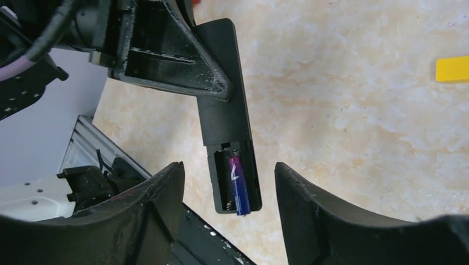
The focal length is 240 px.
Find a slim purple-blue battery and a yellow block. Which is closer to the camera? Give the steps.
Slim purple-blue battery: at (238, 181), depth ≈ 17.8 cm
Yellow block: at (452, 66), depth ≈ 25.8 cm
Depths: 17.8 < 25.8
Closer: slim purple-blue battery
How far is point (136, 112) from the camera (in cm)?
53.3
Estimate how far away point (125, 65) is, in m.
0.17
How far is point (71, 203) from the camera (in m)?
0.35
